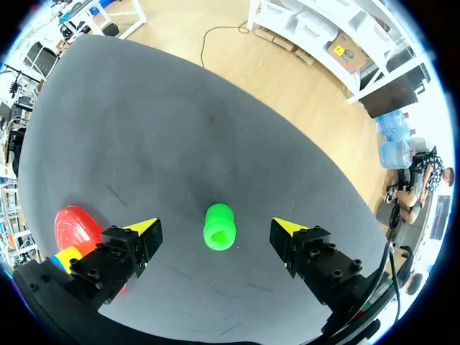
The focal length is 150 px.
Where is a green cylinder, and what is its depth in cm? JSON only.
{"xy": [219, 231], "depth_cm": 10.2}
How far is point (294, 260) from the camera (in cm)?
6.7
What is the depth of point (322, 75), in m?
0.89
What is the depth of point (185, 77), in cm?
15.5
